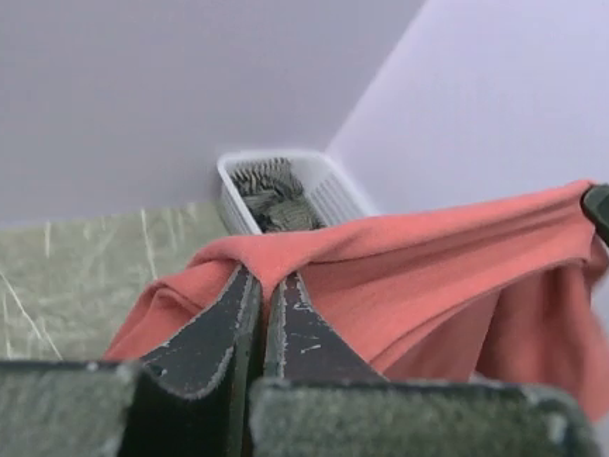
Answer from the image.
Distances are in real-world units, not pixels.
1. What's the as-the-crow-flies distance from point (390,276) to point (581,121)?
roughly 66.2cm
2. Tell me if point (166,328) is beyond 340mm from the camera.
No
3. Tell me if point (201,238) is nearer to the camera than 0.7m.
No
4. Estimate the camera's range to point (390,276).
Estimated at 18.4cm.
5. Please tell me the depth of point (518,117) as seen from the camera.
It's 79.0cm away.
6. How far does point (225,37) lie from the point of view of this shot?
Somewhere near 69.8cm.
